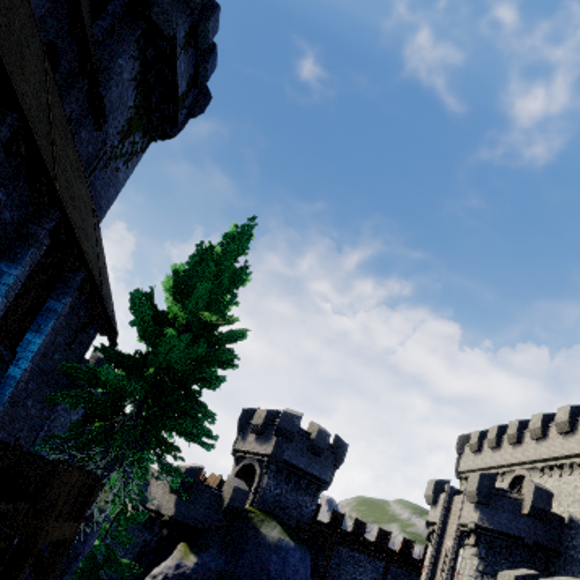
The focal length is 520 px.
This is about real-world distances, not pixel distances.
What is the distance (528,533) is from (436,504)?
29.8 ft

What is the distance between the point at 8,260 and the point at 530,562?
31.9 m

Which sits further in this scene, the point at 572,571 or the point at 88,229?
the point at 572,571

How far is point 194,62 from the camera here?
25.1 meters

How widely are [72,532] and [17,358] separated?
4478 mm

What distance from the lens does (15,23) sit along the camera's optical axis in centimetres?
960

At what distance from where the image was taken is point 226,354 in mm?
16670

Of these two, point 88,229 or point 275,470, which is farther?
point 275,470

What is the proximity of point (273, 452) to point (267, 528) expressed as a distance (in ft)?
16.4

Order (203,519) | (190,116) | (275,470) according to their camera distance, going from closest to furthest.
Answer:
(190,116) < (203,519) < (275,470)

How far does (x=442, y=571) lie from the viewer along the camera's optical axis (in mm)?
33560

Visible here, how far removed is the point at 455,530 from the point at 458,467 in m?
13.5

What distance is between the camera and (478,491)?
105 feet

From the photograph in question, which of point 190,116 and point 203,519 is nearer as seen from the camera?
point 190,116

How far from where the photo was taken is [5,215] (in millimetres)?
10662

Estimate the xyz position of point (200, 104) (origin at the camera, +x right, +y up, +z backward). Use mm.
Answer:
(-4481, 9361, -27512)

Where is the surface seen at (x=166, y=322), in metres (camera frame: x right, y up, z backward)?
(-4.10, -1.15, -17.65)

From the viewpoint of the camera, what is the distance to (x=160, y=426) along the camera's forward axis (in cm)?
1594

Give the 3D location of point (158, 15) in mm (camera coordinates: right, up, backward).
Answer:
(-4919, 10325, -20714)

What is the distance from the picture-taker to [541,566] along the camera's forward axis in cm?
2946

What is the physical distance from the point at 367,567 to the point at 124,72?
116ft

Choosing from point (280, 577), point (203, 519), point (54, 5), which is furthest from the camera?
point (203, 519)

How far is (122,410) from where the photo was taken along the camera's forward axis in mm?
16328
